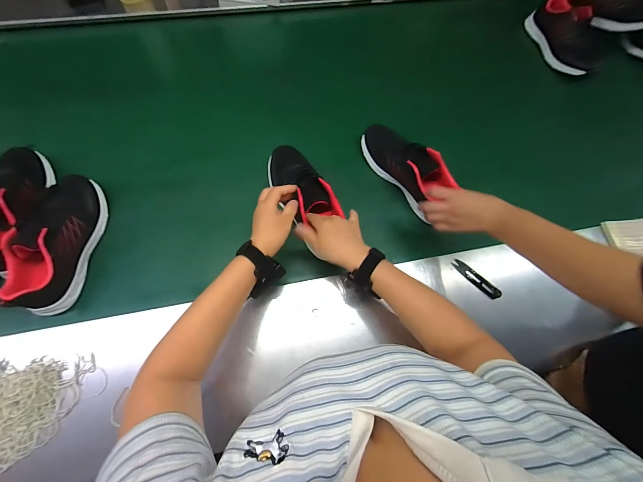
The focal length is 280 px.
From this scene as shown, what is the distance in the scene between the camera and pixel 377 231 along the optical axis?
60.5 cm

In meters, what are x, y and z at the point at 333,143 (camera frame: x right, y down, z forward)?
(0.035, -0.282, 0.823)

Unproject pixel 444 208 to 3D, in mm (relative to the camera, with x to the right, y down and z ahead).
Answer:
(204, -54, 471)

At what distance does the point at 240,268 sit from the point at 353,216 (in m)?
0.220

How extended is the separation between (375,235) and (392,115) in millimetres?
346

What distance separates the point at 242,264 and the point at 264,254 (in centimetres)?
3.6

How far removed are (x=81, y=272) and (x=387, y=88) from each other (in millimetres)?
796

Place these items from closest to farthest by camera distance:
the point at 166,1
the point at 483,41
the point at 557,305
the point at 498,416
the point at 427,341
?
1. the point at 498,416
2. the point at 427,341
3. the point at 557,305
4. the point at 166,1
5. the point at 483,41

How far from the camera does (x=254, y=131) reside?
84.0 cm

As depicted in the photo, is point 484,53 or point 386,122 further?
point 484,53

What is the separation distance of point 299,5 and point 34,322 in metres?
0.988

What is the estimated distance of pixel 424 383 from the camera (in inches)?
9.97

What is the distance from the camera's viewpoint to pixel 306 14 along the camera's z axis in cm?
80.4

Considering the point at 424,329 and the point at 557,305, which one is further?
the point at 557,305

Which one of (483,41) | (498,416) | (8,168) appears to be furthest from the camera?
(483,41)

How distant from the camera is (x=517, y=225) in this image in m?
0.402

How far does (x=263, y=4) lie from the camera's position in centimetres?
78.6

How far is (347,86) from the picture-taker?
2.588 ft

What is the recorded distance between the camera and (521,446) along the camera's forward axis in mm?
206

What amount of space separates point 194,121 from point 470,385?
84.1cm

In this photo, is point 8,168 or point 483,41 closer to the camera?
point 8,168

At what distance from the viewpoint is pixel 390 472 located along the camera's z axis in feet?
0.668

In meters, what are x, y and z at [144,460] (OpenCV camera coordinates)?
(-0.143, 0.178, 0.228)
